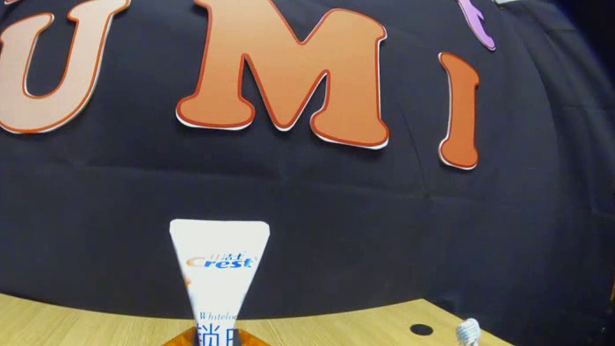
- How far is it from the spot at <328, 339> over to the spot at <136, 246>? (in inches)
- 16.4 in
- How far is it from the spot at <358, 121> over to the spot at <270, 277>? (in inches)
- 14.2 in
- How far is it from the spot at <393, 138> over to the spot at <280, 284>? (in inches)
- 15.1 in
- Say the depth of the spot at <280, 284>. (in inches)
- 19.5 in
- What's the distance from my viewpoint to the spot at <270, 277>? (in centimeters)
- 48.5 cm
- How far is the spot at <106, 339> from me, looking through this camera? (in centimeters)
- 30.6 cm
